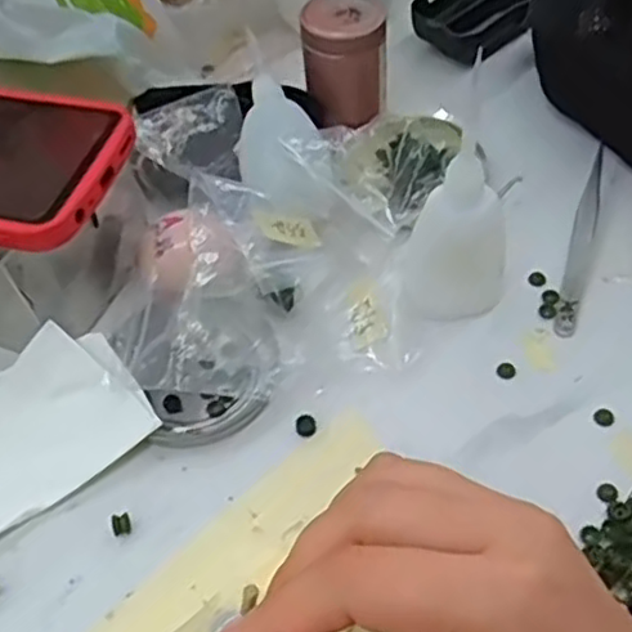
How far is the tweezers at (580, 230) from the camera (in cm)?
39.6
